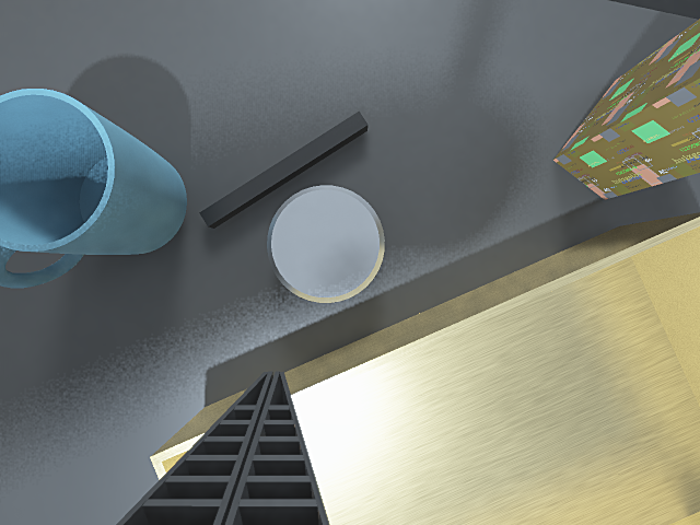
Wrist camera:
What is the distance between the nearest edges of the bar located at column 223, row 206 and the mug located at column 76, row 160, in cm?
1.5 centimetres.
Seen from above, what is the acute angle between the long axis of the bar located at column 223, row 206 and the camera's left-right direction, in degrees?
33 degrees.
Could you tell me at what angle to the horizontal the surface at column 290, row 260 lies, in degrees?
0 degrees.
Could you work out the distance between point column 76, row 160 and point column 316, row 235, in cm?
18.9 centimetres.
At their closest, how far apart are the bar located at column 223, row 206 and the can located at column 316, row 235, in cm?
1.9 centimetres.
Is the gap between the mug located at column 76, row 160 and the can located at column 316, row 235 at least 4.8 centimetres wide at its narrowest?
Yep.
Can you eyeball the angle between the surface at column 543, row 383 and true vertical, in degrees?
90 degrees.
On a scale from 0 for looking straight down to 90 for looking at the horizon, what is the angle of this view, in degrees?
1 degree.
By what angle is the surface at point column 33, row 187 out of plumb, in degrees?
1 degree.
